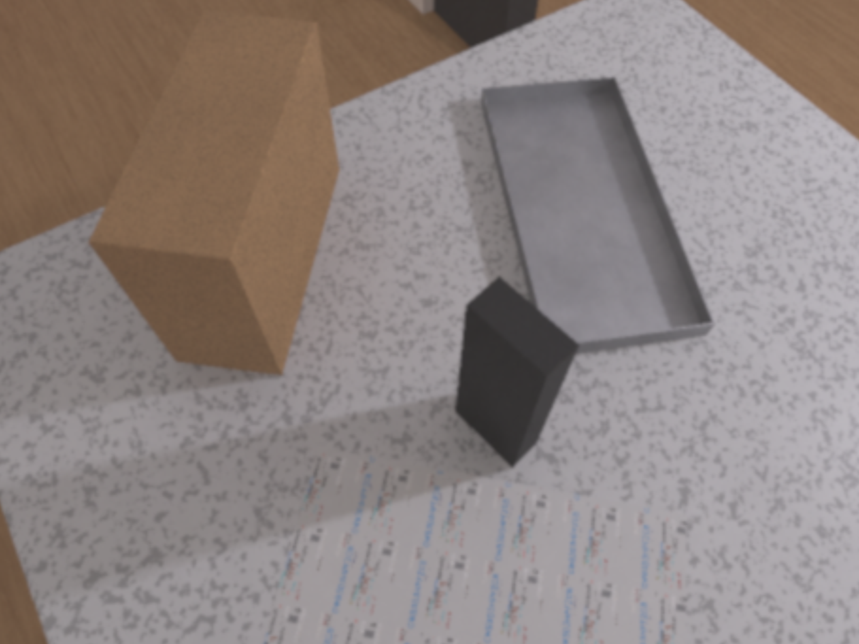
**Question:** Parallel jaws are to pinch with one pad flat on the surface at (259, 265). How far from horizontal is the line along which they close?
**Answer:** 0 deg

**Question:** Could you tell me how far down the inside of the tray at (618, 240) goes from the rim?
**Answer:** 22 millimetres

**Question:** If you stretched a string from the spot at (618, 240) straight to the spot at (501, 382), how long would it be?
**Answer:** 275 millimetres

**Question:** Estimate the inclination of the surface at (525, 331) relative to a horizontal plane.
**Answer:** 0 deg

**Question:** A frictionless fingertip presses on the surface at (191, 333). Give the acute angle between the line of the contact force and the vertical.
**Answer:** 90 deg

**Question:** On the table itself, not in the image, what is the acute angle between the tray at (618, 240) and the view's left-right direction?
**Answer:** 82 deg

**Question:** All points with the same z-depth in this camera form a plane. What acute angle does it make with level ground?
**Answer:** 27 deg

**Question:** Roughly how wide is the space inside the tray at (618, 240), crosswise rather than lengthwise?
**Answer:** 149 millimetres

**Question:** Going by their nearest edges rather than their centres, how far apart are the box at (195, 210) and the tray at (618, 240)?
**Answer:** 161 millimetres

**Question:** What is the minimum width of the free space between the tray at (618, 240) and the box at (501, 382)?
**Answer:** 61 millimetres

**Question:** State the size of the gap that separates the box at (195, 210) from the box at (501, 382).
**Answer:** 150 millimetres

